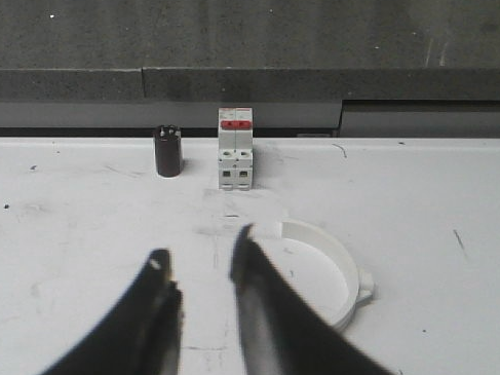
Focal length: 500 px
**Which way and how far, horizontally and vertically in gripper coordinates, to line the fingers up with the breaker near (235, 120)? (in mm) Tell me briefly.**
Shift 33 mm to the right and 85 mm down.

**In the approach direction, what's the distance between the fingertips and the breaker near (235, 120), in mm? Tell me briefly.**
It's 388 mm.

